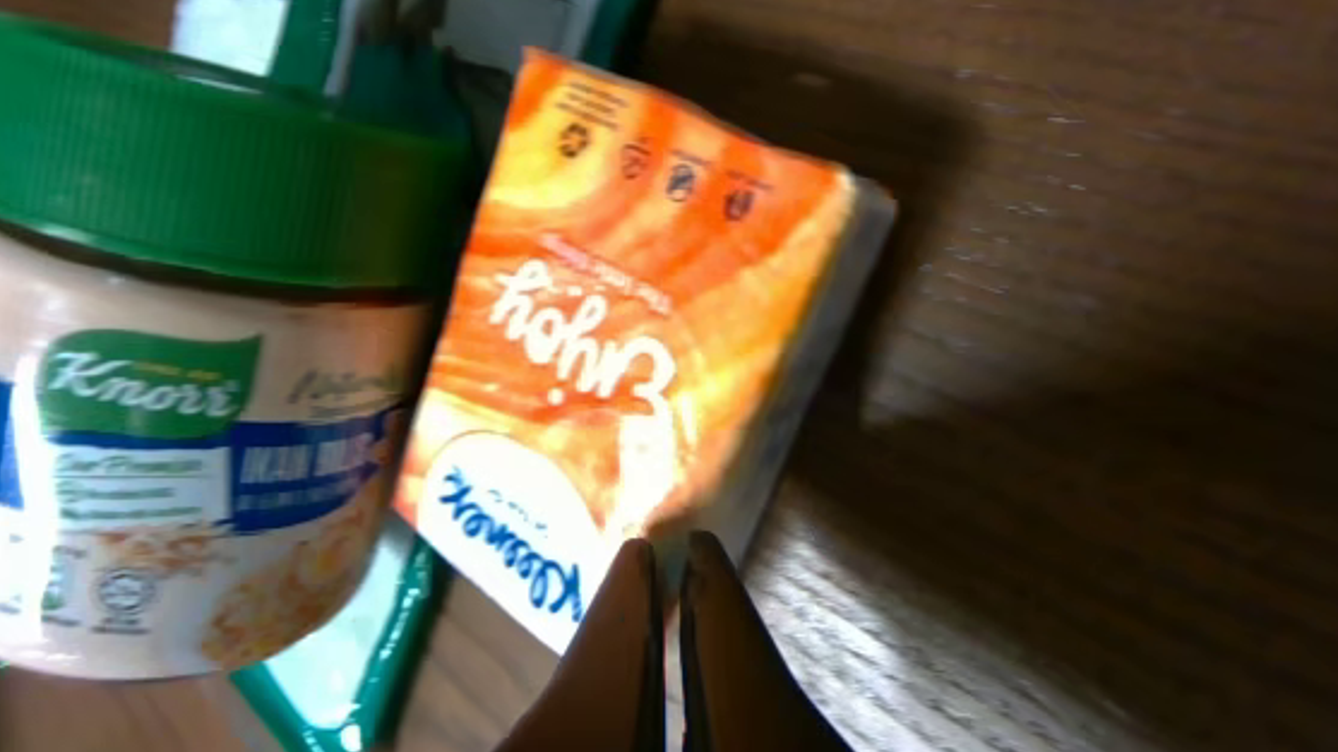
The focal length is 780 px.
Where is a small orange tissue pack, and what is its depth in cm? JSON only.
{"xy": [676, 243], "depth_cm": 9.4}
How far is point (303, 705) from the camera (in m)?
0.160
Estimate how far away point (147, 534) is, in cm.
10.0
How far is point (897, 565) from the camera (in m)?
0.107
